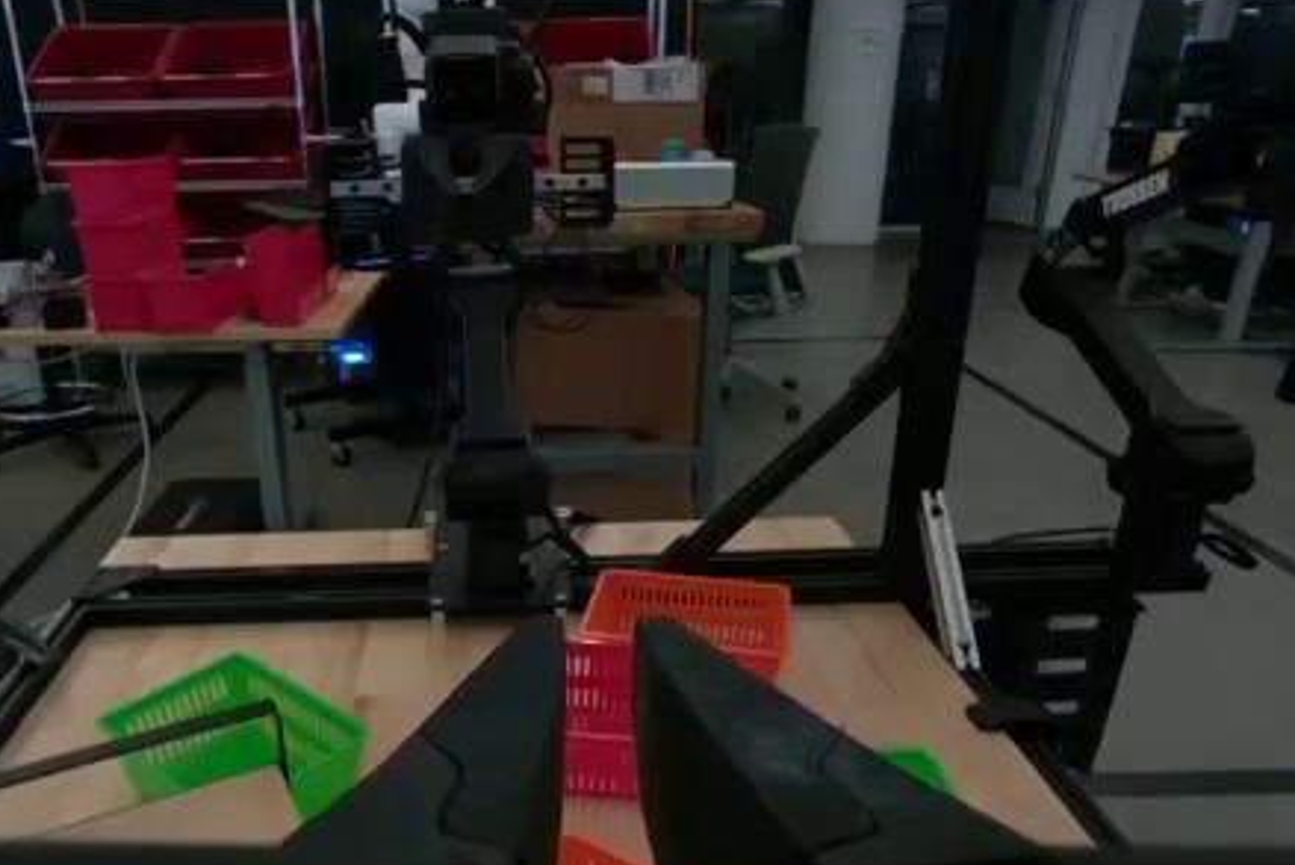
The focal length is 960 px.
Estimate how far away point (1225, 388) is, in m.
4.23
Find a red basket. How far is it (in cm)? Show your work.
Position in the image: (95, 63)
Endpoints: (30, 65), (157, 60)
Size in pixels = √((157 - 30)² + (65 - 60)²) = 127 px
True size ≈ 48.0 cm
Depth = focal length × true size / size in pixels = 960 × 48.0 / 127 = 362.8 cm
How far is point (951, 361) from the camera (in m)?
0.79
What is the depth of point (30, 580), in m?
2.78
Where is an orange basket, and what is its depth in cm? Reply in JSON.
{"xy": [733, 612], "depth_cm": 78.7}
